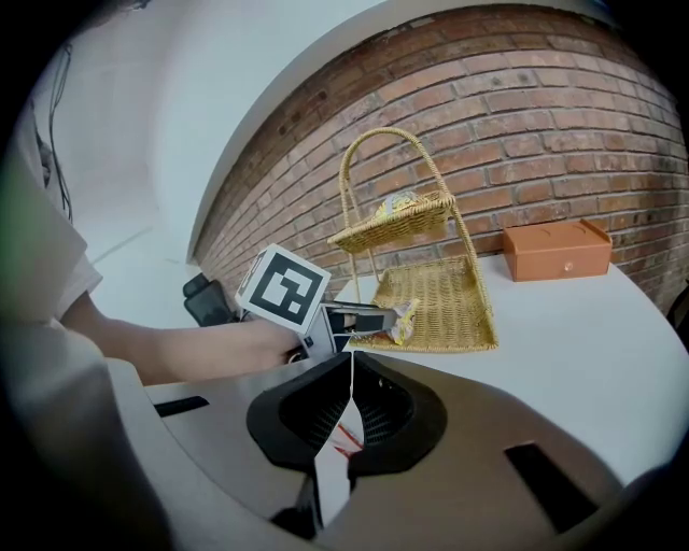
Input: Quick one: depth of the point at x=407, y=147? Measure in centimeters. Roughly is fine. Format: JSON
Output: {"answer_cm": 35}
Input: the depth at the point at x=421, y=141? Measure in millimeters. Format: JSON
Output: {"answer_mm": 327}
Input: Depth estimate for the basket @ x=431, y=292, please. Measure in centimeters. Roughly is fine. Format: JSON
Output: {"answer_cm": 34}
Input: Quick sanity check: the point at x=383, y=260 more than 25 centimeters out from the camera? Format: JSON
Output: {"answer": true}
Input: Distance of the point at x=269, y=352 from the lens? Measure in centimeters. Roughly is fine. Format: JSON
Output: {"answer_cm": 15}
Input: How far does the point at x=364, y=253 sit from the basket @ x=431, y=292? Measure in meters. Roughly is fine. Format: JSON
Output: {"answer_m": 0.29}
